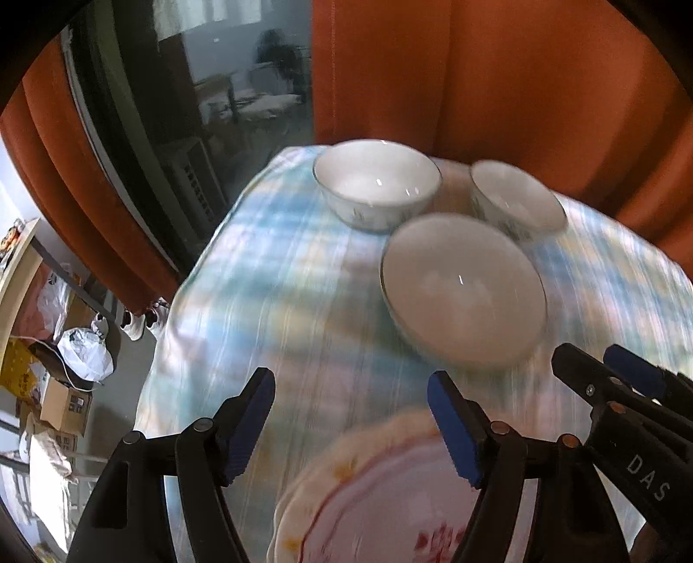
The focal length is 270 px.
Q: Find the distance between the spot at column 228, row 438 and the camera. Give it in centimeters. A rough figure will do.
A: about 6 centimeters
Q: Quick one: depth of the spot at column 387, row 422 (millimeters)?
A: about 149 millimeters
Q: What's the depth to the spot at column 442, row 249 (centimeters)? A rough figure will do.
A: about 20 centimeters
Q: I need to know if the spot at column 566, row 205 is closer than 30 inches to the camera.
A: yes
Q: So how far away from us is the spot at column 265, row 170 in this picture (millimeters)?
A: about 339 millimeters
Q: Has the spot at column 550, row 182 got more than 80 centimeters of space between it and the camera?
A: no
